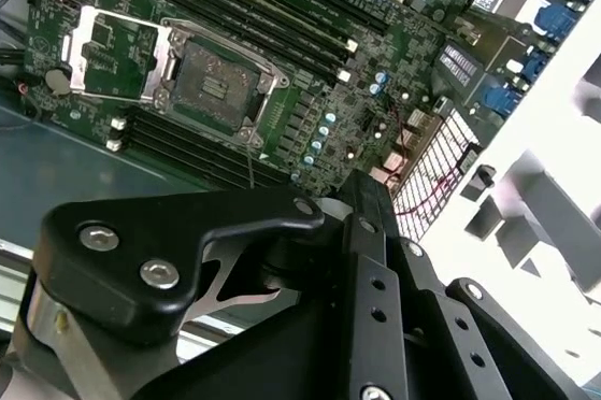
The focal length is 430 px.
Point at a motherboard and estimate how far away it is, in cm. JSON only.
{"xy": [223, 77], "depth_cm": 33.0}
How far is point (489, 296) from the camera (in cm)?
11.6
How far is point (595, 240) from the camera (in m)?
0.292
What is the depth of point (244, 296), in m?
0.107
